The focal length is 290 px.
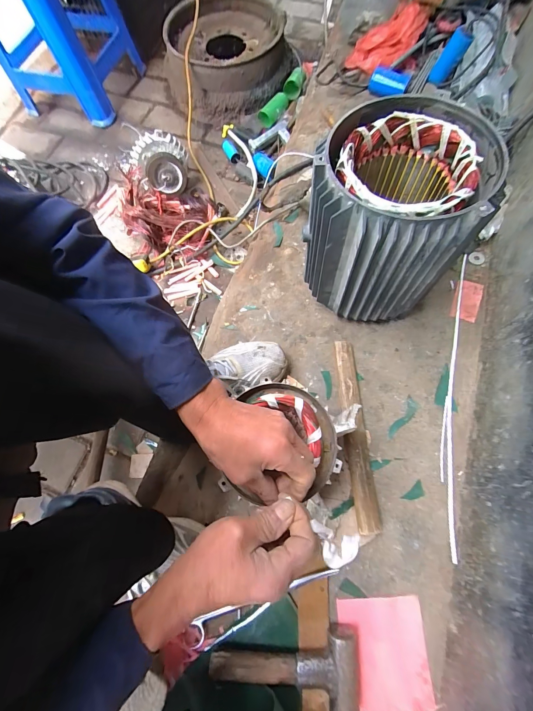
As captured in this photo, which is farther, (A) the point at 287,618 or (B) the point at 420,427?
(B) the point at 420,427

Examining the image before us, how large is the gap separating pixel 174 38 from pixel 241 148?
20.09 inches

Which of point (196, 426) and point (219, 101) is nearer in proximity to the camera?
point (196, 426)

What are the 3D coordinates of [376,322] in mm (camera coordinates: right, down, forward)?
(222, -66, 592)

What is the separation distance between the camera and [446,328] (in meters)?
0.58

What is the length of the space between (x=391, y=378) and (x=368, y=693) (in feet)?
1.53

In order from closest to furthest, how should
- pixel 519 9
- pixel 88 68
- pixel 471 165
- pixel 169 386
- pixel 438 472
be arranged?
1. pixel 169 386
2. pixel 471 165
3. pixel 438 472
4. pixel 519 9
5. pixel 88 68

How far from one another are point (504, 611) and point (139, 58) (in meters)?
1.99

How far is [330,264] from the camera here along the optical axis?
478 millimetres

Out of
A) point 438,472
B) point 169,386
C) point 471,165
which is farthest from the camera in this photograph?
point 438,472

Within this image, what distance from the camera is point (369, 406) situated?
53.5 centimetres

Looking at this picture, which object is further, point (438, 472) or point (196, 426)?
point (438, 472)

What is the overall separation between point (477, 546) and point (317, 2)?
210.0cm

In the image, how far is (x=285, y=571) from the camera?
0.774ft

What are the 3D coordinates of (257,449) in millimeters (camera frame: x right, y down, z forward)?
(-9, 89, 274)

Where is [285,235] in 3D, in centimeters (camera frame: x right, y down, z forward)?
(4.4, -28.3, 69.0)

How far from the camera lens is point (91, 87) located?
104.7 cm

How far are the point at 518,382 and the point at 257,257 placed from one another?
0.54m

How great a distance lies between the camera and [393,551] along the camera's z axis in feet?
1.53

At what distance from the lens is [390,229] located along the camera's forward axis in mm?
360

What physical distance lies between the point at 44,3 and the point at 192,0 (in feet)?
1.76

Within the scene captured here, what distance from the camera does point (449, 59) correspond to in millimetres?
738

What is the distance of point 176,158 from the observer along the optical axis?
0.85 meters
